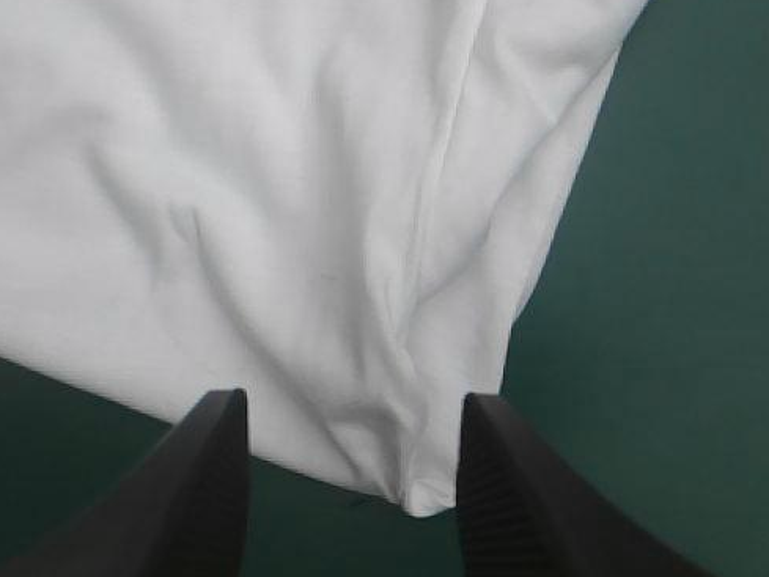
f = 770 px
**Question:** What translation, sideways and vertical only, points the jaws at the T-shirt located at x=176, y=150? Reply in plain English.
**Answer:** You'd go 6.3 cm left and 0.5 cm up.

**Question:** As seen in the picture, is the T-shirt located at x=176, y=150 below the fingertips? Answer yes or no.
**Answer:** No.

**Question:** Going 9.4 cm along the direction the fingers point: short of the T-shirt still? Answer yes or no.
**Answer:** Yes

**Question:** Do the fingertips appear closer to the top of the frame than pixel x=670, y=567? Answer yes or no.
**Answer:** Yes.

